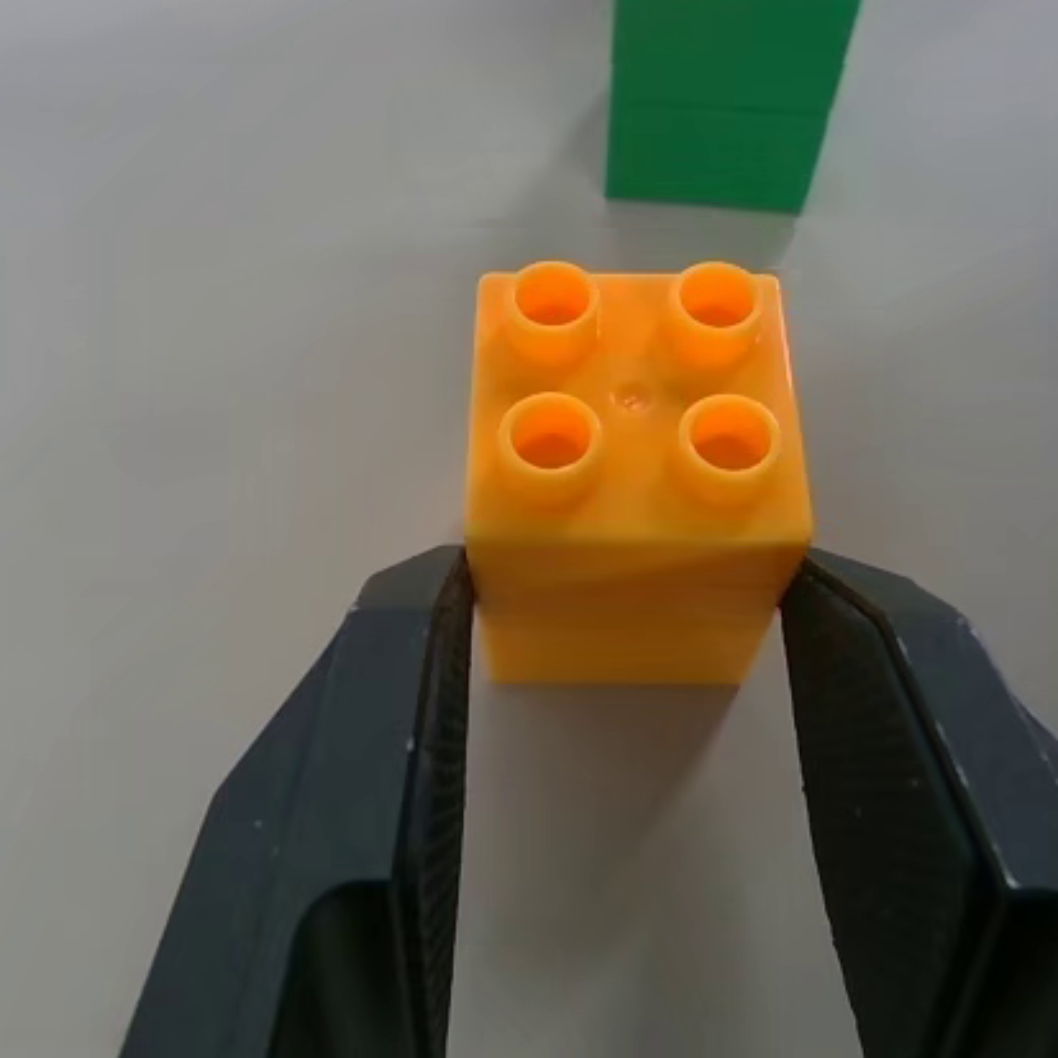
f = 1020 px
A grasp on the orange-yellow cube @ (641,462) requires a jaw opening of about 3 cm.
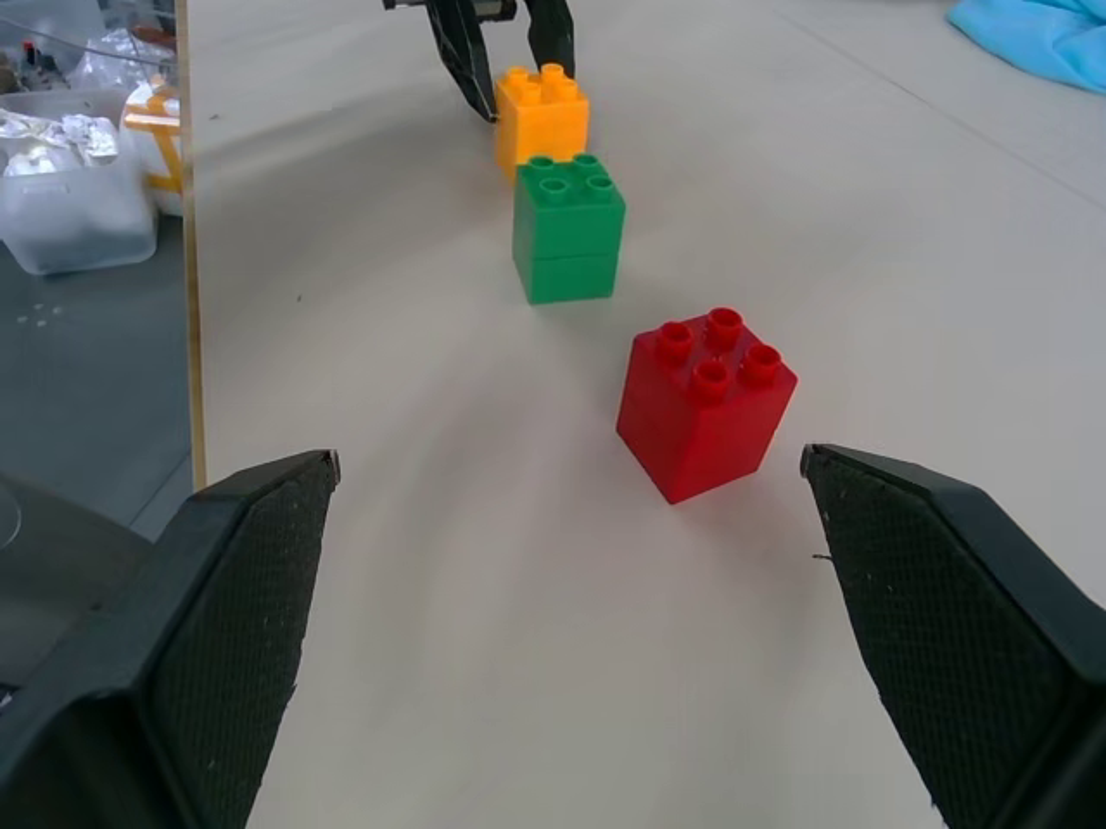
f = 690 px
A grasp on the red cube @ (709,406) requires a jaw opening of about 5 cm.
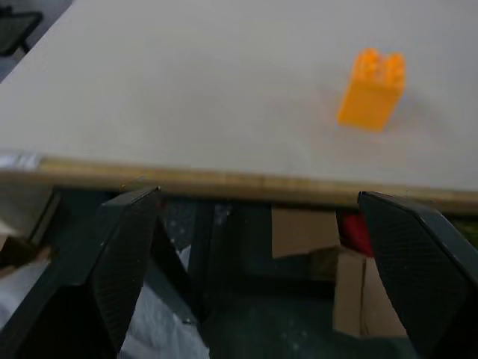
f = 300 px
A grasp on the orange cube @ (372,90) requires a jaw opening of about 3 cm.
